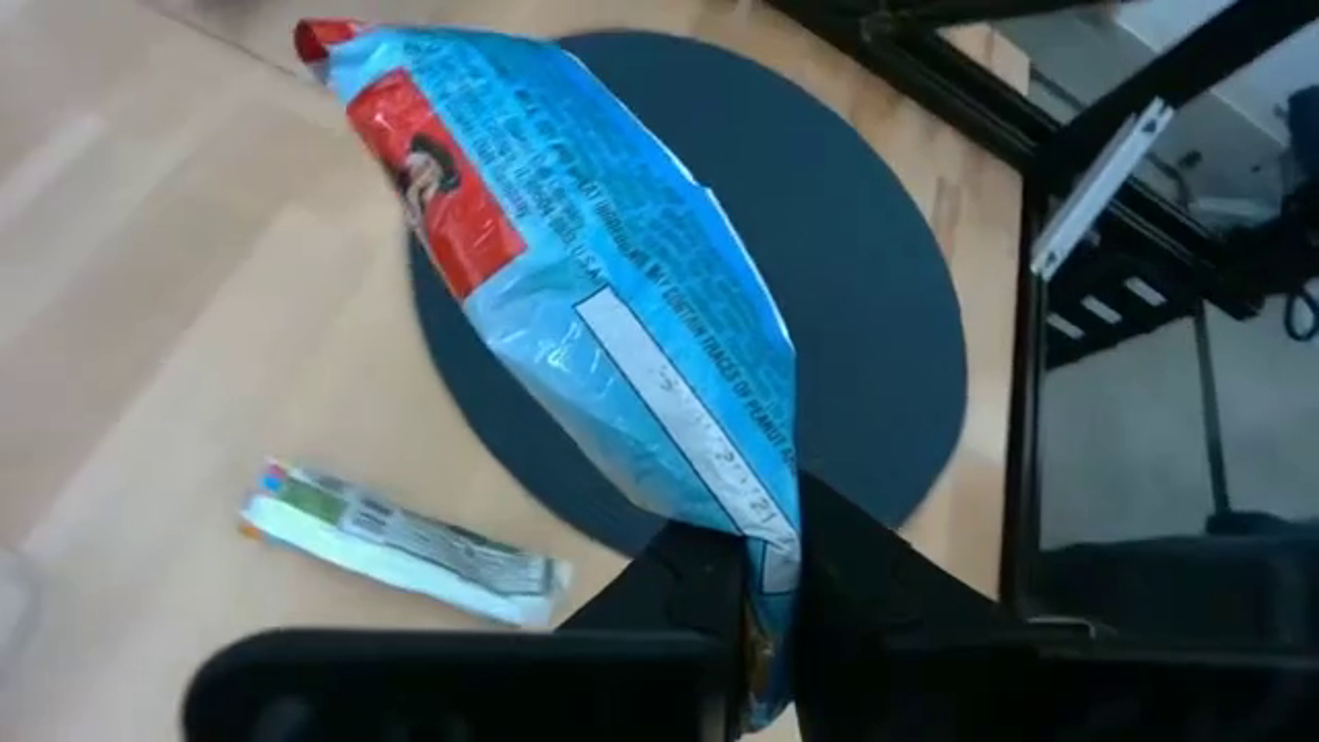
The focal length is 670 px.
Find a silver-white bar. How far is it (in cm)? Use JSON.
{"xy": [402, 541], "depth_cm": 28.0}
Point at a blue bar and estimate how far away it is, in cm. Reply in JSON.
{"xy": [588, 310], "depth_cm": 8.1}
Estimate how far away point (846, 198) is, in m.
0.501
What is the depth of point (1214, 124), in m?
2.526
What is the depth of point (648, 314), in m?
0.082
